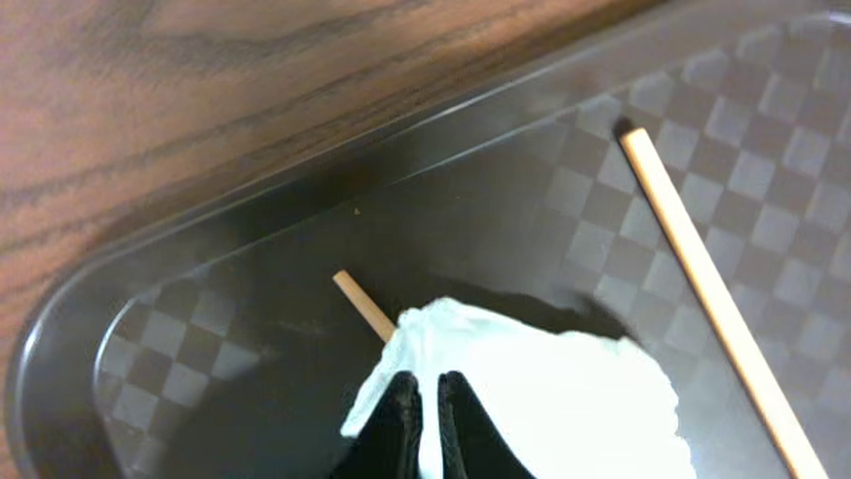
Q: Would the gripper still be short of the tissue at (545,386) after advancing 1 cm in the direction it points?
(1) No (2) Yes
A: 2
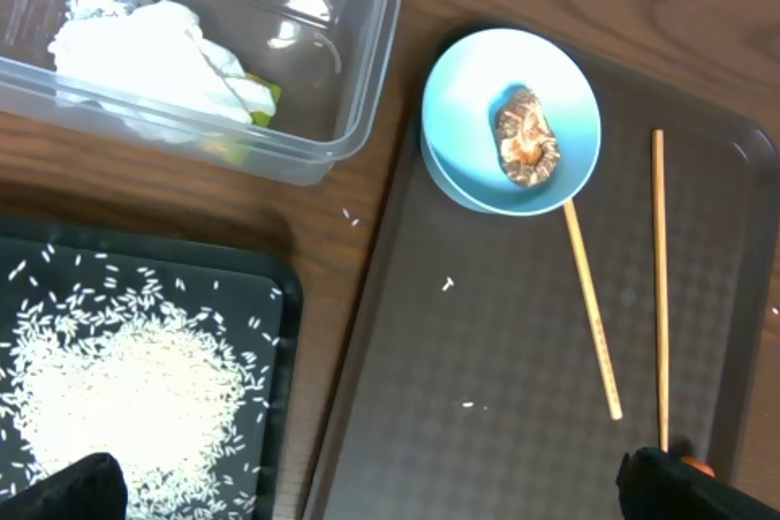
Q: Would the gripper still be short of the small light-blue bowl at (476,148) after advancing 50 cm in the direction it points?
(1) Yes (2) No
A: 2
